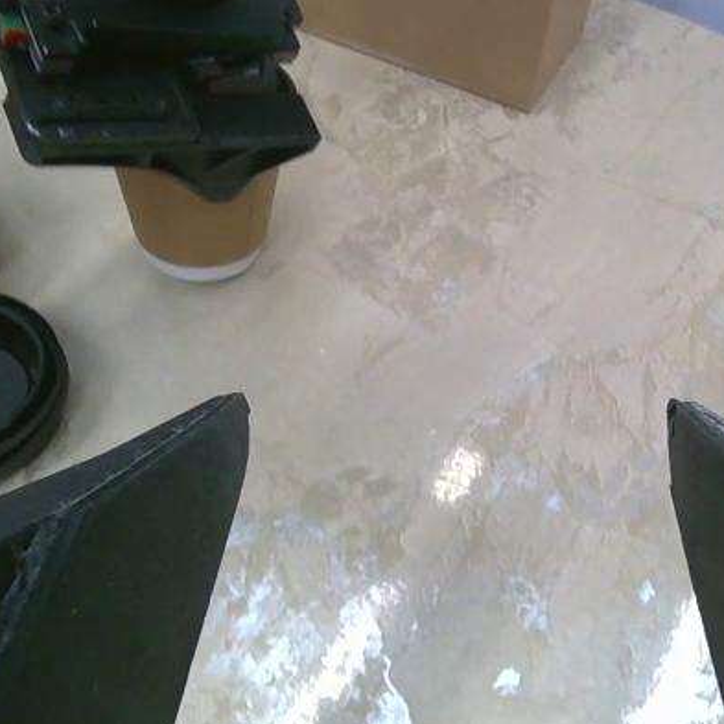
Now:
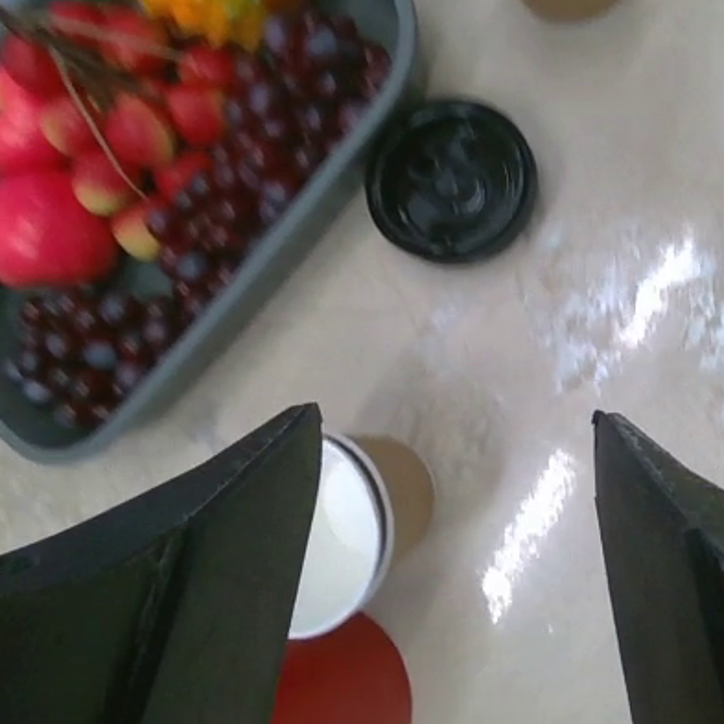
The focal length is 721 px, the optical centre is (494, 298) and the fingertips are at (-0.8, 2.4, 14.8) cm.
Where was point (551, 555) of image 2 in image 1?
out of view
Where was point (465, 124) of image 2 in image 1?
out of view
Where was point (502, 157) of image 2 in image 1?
[26, 371]
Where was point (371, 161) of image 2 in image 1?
out of view
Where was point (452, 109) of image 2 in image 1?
out of view
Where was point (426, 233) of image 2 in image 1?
out of view
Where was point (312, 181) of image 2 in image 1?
out of view
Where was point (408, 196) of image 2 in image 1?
out of view
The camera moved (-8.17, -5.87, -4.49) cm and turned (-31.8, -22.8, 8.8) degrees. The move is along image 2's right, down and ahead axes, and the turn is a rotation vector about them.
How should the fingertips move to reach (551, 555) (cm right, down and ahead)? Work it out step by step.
In image 1: out of view, so can't triangulate
Depth by eye ≈ 37.7 cm
Right of the camera = (x - centre x) × depth / focal length = (551 - 494) × 37.7 / 721 = 3.0 cm
Down from the camera = (y - centre y) × depth / focal length = (555 - 298) × 37.7 / 721 = 13.4 cm
Offset = (right, down, depth) - fingertips = (3.0, 13.4, 37.7) - (-0.8, 2.4, 14.8) = (3.8, 11.0, 22.9) cm
Would the fingertips close on that exact spot? no
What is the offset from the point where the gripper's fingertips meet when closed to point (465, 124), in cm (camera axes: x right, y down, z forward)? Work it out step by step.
In image 1: out of view, so can't triangulate
Depth by eye ≈ 38.5 cm
Right of the camera = (x - centre x) × depth / focal length = (465 - 494) × 38.5 / 721 = -1.5 cm
Down from the camera = (y - centre y) × depth / focal length = (124 - 298) × 38.5 / 721 = -9.3 cm
Offset = (right, down, depth) - fingertips = (-1.5, -9.3, 38.5) - (-0.8, 2.4, 14.8) = (-0.7, -11.7, 23.7) cm
Would the fingertips close on that exact spot? no
